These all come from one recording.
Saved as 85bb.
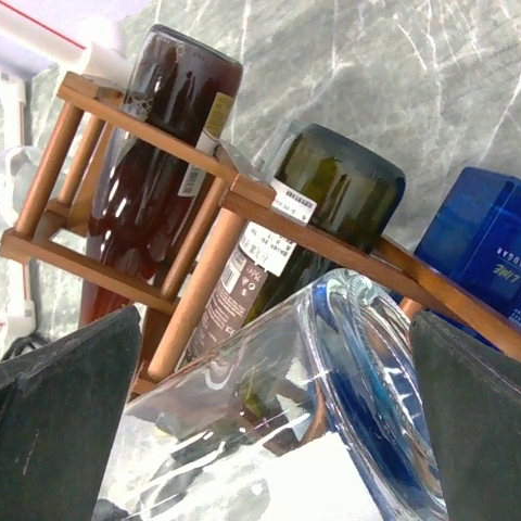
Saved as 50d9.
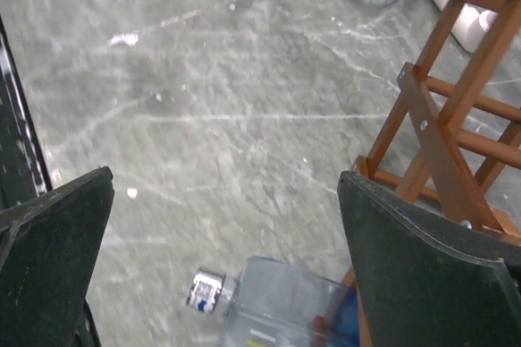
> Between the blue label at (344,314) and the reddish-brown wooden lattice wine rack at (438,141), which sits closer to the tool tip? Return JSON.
{"value": "reddish-brown wooden lattice wine rack"}
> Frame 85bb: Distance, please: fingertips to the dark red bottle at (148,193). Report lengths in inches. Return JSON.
{"value_in": 9.2}
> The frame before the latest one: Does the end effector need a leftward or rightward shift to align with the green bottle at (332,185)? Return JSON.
{"value": "right"}
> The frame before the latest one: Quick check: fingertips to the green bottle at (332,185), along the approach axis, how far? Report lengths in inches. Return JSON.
{"value_in": 4.7}
